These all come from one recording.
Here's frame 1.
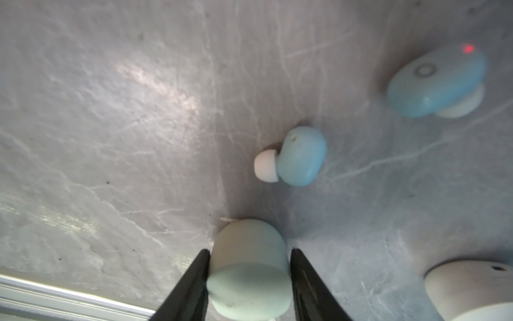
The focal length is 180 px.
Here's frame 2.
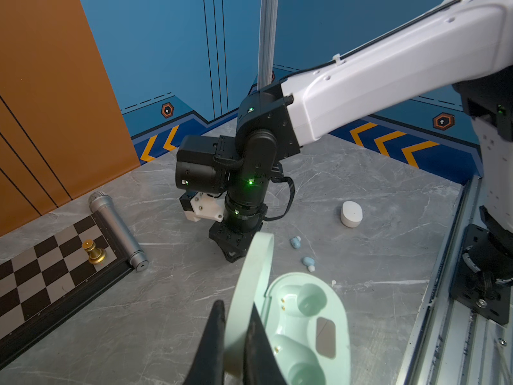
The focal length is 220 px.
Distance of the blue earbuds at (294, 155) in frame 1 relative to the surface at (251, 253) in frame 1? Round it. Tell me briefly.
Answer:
Around 2 inches.
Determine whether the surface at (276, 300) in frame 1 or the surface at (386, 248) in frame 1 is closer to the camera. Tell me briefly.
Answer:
The surface at (276, 300) in frame 1, I think.
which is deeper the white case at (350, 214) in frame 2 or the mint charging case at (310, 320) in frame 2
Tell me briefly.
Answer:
The white case is more distant.
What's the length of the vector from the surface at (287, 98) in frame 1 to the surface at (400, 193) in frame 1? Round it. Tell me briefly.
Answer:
3 inches or so.
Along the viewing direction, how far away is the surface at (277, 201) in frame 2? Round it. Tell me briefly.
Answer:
Roughly 22 inches.
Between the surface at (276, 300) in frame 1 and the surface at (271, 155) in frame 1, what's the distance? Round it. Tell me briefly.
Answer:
roughly 3 inches
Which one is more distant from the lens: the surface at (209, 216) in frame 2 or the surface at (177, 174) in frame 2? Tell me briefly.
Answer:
It would be the surface at (209, 216) in frame 2.
